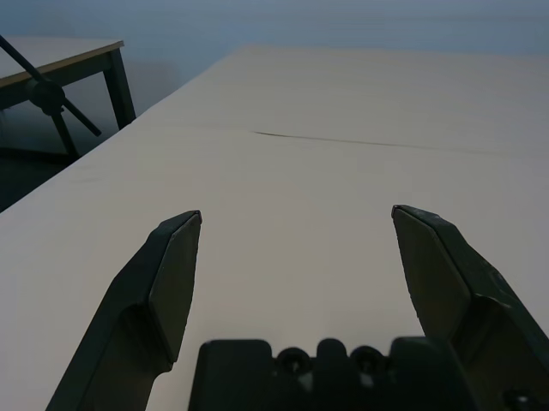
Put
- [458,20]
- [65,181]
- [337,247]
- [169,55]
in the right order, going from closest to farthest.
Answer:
[337,247]
[65,181]
[458,20]
[169,55]

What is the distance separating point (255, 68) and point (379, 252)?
577mm

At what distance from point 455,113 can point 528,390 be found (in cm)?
52.3

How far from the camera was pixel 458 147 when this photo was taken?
41.3cm

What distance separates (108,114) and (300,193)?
1544mm

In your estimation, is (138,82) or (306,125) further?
(138,82)

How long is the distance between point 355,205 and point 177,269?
23.8 centimetres

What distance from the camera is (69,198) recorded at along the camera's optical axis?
317 millimetres

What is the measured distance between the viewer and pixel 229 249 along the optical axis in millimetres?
261

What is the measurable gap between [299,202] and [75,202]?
0.206 metres

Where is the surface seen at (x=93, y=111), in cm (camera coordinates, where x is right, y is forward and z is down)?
(-85.2, 159.0, -44.5)

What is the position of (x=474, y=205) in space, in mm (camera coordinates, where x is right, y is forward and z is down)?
(185, 314, -1)

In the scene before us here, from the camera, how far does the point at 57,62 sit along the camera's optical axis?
3.143ft

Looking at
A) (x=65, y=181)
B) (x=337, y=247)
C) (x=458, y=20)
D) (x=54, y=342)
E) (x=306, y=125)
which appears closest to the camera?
(x=54, y=342)

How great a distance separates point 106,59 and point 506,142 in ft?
4.038

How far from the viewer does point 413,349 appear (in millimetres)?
63

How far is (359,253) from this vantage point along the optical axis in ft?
0.850

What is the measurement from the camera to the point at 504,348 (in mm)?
71

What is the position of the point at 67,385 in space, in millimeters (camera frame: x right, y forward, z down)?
(-37, 61, 32)

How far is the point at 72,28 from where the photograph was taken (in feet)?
4.021

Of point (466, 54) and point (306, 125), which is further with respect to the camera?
point (466, 54)

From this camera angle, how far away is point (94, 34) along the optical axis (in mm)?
1221
